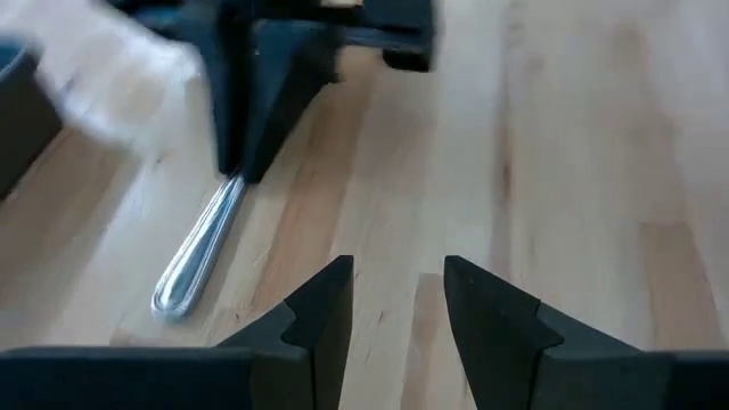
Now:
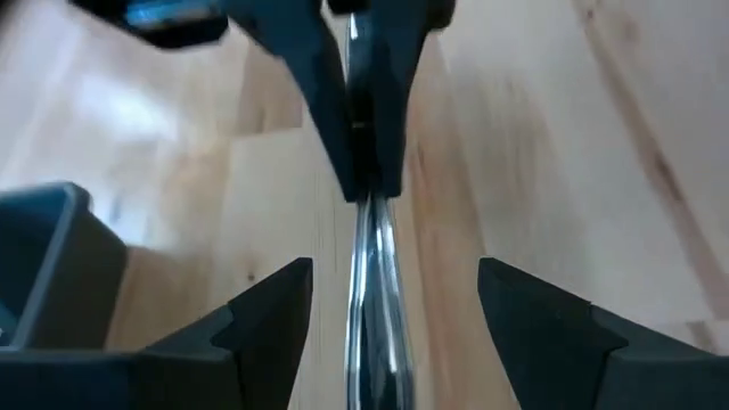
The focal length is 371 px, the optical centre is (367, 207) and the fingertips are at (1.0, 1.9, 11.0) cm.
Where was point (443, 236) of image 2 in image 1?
[319, 175]
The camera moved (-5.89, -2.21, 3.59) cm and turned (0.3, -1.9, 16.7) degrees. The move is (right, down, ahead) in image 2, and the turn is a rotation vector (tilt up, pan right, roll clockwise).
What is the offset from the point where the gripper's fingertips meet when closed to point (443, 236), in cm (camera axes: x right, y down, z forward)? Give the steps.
Match in image 1: (319, 175)
Lens distortion: small
With the camera's turn undone = (319, 175) rotated by (-0.3, 1.9, -16.7) degrees = (324, 190)
Disparity in x = 324 - 443 = -119 px
Pixels from centre = 324 - 367 = -43 px
Depth = (focal length · move right - pixels from centre · move ahead) / disparity = (371 · (-5.89) - (-43) · 3.59) / (-119) = (-2185.19 - (-154.37)) / (-119) = -2030.82 / (-119) = 17.1 cm
Right of the camera = (x - centre x) · depth / focal length = (443 - 367) · 17.1 / 371 = 3.5 cm
Down from the camera = (y - centre y) · depth / focal length = (236 - 207) · 17.1 / 371 = 1.3 cm
Offset = (right, down, depth) - fingertips = (3.5, 1.3, 17.1) - (1.0, 1.9, 11.0) = (2.5, -0.6, 6.1) cm
Between the fingers? no
